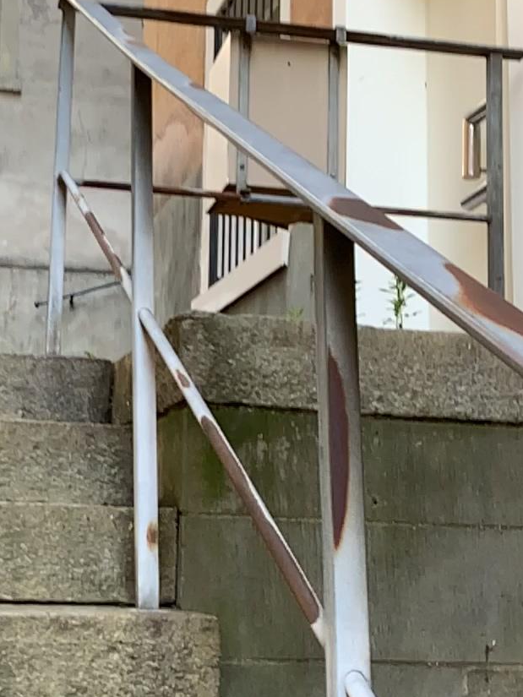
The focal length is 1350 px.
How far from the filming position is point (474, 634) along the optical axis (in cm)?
240

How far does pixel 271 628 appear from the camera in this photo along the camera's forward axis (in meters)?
2.32

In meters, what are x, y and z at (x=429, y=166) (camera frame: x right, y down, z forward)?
(0.61, -0.67, 4.95)

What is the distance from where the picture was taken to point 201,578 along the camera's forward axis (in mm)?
2284

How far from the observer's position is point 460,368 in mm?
2446

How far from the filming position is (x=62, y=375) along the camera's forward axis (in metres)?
2.82

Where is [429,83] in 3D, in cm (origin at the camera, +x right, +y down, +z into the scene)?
(62, -98, 504)

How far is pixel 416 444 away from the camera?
244 centimetres

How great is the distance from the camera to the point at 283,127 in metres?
3.53

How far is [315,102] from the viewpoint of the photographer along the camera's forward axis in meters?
3.43

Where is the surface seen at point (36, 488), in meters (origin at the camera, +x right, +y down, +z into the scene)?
(-0.41, 0.26, 2.43)

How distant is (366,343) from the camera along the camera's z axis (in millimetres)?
2439
